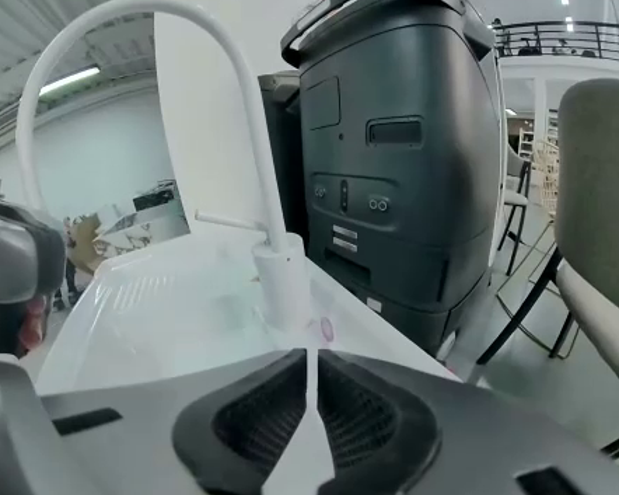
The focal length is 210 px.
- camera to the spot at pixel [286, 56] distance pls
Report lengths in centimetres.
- 50.3 cm.
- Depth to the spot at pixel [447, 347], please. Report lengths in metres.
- 0.574 m.
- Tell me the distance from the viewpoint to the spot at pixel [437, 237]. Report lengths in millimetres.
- 404 mm.
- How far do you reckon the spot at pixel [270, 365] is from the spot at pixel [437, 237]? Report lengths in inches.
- 16.9 in.
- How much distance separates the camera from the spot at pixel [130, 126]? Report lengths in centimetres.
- 243.1 cm.
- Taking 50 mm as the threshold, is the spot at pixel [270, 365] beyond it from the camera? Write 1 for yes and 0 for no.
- 1
